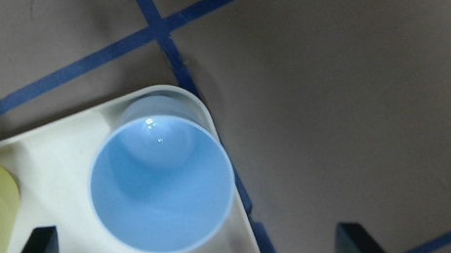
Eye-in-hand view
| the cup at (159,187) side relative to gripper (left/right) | Left |
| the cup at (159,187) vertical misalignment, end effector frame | 3.5 centimeters down |
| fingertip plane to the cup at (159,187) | 13.8 centimeters |
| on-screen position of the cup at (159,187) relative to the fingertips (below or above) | Above |
